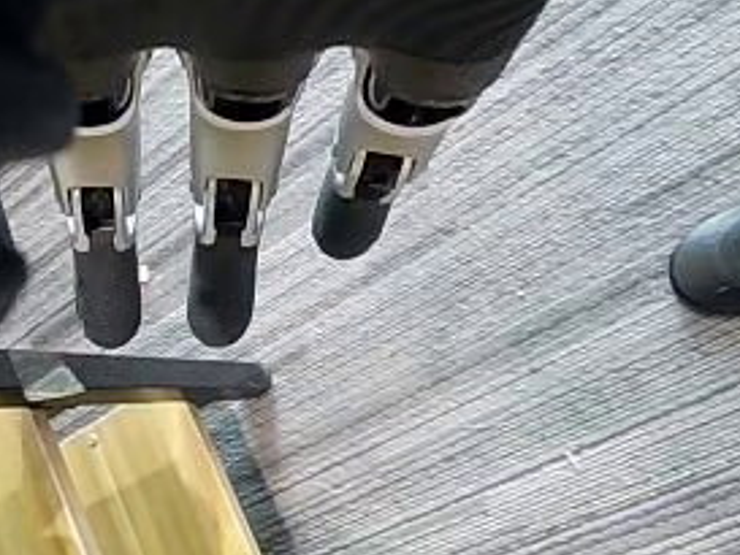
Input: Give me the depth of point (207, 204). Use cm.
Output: 16.0cm or so.
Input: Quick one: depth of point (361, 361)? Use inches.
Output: 26.0in.
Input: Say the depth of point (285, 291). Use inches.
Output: Close to 27.0in.
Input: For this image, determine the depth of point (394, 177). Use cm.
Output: That's 16.0cm.
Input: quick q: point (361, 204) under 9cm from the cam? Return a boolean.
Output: false
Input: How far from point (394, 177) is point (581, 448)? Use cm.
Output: It's about 48.6cm.
